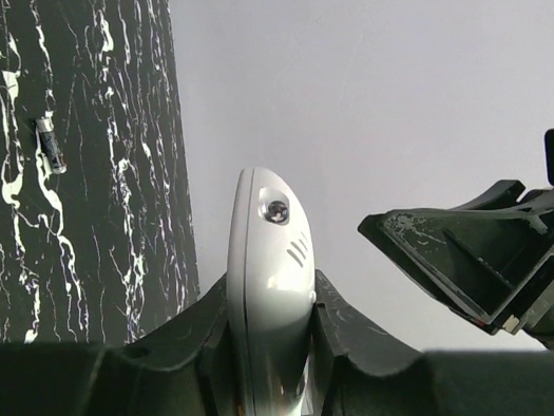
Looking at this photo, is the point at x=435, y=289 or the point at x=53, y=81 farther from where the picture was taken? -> the point at x=53, y=81
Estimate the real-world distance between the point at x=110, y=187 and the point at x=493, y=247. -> 35.1 centimetres
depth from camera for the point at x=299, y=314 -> 9.7 centimetres
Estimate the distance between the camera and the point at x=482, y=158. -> 74.3 centimetres
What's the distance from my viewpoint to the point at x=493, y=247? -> 23.9 centimetres
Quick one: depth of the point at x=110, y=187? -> 42.0 centimetres
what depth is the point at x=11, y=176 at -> 27.7 centimetres
